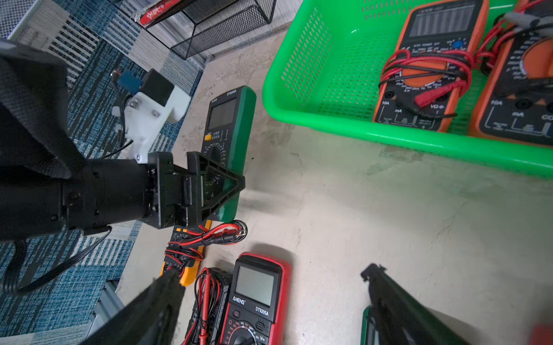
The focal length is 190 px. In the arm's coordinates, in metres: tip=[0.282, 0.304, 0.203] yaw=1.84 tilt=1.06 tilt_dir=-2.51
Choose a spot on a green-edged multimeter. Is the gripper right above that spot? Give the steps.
Green-edged multimeter: pixel (230, 125)
Where the gripper would land: (355, 282)
Gap right in the picture ≈ -0.090 m
Gap up in the picture ≈ 0.159 m
Picture right, in the arm's axes = (cos(yaw), sin(yaw)) = (cos(1.84), sin(1.84)) = (-0.266, 0.964)
Picture up, in the arm's axes = (-sin(yaw), cos(yaw)) = (-0.964, -0.266)
Move = gap right · picture right + gap up · picture up = -0.090 · (-0.266, 0.964) + 0.159 · (-0.964, -0.266) = (-0.129, -0.129) m
Target = tip + move = (0.282, 0.304) + (-0.129, -0.129) = (0.153, 0.175) m
Distance to move = √((-0.129)² + (-0.129)²) = 0.182 m
Lined up (within 0.02 m)? 0.182 ≥ 0.02, so no
